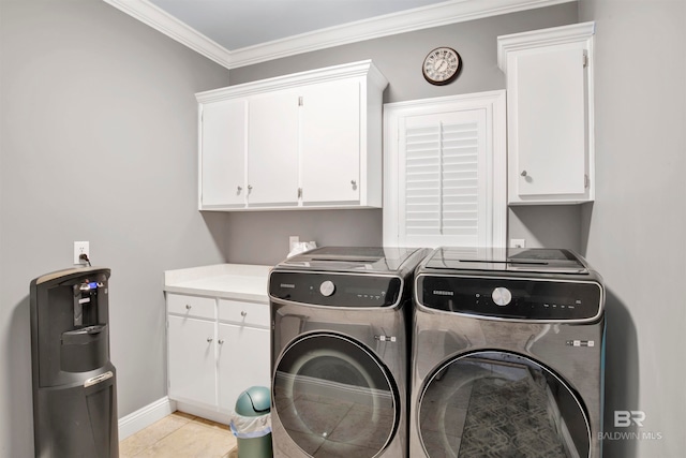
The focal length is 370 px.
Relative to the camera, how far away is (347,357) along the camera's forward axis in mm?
1521

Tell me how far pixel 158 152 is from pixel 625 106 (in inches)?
101

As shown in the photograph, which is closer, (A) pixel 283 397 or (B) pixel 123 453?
(A) pixel 283 397

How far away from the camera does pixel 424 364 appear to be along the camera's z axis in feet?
4.55

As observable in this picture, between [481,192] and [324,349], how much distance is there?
1355 mm

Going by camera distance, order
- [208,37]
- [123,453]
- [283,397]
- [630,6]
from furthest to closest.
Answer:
[208,37], [123,453], [283,397], [630,6]

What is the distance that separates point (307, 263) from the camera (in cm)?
174

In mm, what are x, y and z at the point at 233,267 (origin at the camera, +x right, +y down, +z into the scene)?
(-900, 316, 2990)

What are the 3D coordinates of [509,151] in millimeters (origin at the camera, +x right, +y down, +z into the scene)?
(876, -405, 1919)

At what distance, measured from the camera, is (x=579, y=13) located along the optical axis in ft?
6.77

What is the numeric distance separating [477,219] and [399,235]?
0.50m

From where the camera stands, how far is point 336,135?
2.31 m

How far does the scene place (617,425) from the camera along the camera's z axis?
1.34m

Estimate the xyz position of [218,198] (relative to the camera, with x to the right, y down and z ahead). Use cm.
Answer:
(-93, -22, 272)

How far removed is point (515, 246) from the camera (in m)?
2.19

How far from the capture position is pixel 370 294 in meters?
1.48

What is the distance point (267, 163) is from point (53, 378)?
5.36 feet

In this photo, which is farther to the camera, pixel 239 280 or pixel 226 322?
pixel 239 280

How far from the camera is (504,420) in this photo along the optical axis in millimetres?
1287

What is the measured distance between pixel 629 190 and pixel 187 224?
259cm

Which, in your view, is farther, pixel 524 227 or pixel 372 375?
pixel 524 227

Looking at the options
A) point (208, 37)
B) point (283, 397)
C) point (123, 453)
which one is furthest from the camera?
point (208, 37)

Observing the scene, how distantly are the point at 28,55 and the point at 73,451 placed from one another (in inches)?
74.7
